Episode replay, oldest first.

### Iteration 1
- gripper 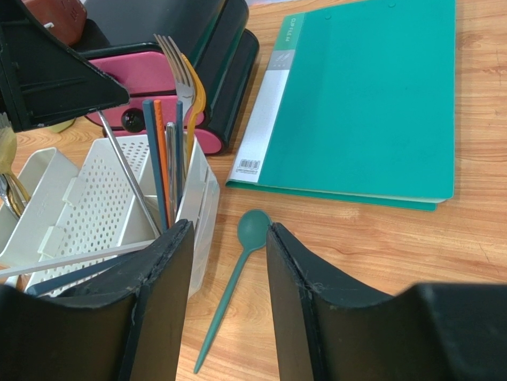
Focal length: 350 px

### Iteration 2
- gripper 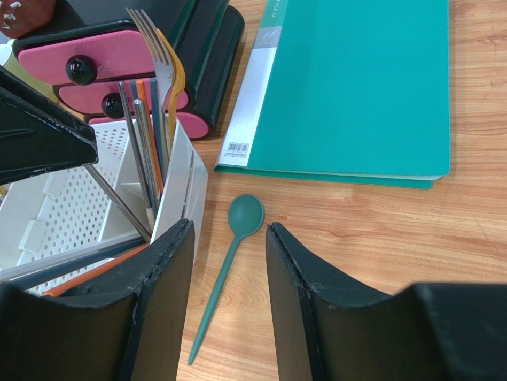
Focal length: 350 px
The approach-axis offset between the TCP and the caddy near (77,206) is 15 cm.
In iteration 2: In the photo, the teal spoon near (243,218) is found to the right of the gripper.
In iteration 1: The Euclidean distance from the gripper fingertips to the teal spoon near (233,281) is 24 cm.
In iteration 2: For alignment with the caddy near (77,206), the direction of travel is left.
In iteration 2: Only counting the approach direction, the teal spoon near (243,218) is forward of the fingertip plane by 13 cm.
